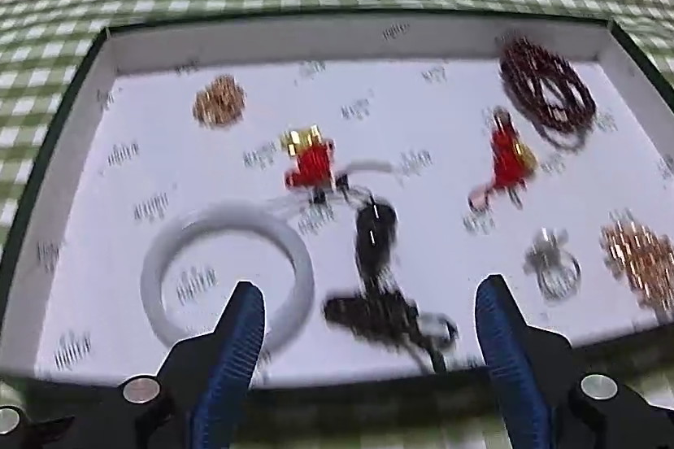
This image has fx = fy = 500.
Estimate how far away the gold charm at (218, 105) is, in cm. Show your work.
True size ≈ 3.0 cm
Opposite edges: (199, 122), (241, 87)
Size in pixels = √((241 − 199)² + (122 − 87)²) = 55 px
Depth = focal length × true size / size in pixels = 500 × 3.0 / 55 = 27.3 cm
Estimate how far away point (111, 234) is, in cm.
20.1
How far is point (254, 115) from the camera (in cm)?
25.9
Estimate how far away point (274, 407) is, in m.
0.157
